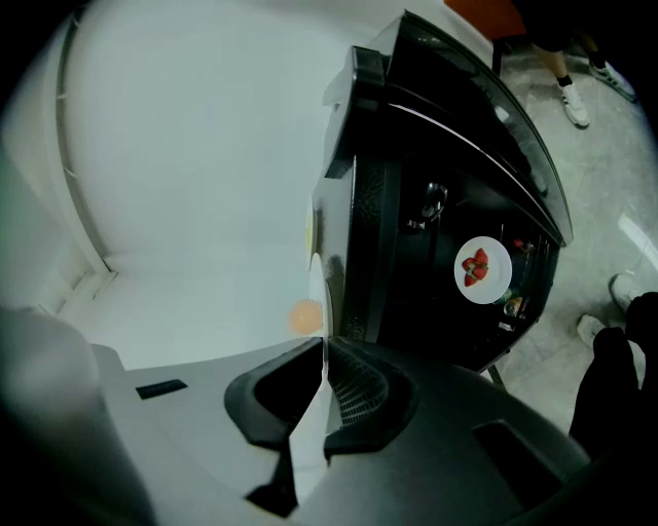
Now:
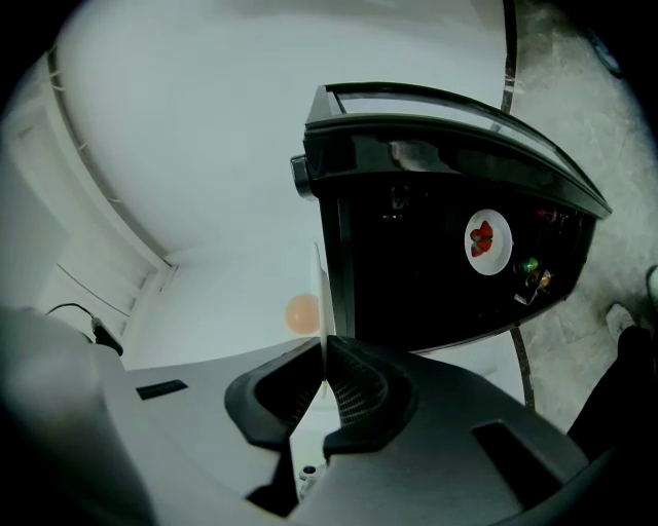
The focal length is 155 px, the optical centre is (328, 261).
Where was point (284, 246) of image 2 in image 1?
[239, 268]
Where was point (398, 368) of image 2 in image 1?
on the gripper
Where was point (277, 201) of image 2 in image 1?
[239, 214]
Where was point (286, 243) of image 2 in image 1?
[242, 266]
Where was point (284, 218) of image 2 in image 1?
[244, 235]
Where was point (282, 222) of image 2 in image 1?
[241, 240]
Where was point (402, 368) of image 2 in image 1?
on the gripper
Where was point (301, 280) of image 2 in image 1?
[256, 312]
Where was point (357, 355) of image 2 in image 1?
on the gripper
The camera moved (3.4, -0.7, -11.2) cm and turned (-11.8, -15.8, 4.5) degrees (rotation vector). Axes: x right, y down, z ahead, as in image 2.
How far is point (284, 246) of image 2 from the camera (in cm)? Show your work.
In image 1: (239, 268)
Lens distortion: small
Without the rotation = (239, 268) rotated by (11.8, 15.8, -4.5) degrees = (288, 241)
Shift in y = 241 - 246 = -5 px, too small to triangulate
Depth by eye ≈ 110.0 cm
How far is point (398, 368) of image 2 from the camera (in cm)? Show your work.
In image 1: it moves with the camera, so can't triangulate
Depth by eye ≈ 5.5 cm
